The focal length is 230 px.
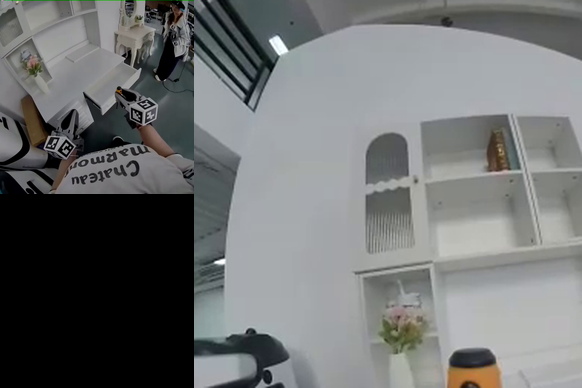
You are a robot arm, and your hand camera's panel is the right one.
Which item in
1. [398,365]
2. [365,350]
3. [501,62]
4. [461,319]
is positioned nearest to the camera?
[398,365]

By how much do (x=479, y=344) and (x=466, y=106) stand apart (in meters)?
1.315

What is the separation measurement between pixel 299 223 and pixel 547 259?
51.58 inches

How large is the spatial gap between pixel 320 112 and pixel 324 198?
69.9cm

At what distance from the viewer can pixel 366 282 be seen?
2.825 ft

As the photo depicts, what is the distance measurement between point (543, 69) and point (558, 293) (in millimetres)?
1558

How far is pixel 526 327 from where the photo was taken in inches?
29.19

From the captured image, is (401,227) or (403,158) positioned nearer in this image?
(401,227)

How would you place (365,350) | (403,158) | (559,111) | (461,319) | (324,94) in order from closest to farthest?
(365,350) → (461,319) → (403,158) → (559,111) → (324,94)

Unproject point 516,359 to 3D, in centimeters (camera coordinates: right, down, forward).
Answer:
(50.5, 67.6, 68.5)

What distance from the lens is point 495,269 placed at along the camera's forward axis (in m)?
0.904

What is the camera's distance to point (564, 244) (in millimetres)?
658

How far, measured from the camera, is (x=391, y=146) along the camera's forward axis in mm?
1108

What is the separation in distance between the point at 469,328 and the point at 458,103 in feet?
4.172

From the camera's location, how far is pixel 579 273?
767 millimetres

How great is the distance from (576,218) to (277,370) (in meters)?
1.464

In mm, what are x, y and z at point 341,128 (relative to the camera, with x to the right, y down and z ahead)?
(-291, -411, 1577)

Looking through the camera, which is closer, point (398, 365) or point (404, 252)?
point (398, 365)

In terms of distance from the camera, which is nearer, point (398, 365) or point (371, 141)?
point (398, 365)

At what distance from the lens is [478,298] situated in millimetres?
868

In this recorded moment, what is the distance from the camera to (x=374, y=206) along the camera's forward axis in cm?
95.6

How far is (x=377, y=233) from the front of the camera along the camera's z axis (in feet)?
2.948

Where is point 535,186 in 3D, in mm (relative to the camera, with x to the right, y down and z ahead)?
(627, -71, 904)
